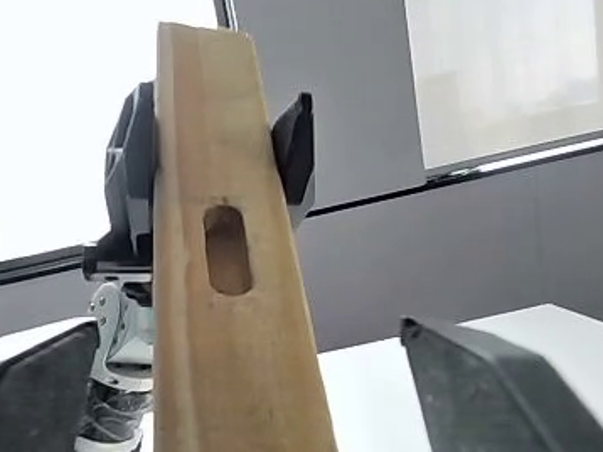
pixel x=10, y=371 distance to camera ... 70 mm
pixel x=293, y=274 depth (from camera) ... 117 mm
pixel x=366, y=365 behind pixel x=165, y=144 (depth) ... 685 mm
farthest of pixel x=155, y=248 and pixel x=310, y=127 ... pixel x=310, y=127
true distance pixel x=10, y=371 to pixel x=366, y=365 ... 814 mm
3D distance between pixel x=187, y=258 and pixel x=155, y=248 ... 10 mm
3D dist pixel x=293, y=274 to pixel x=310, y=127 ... 60 mm
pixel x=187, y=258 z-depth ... 127 mm
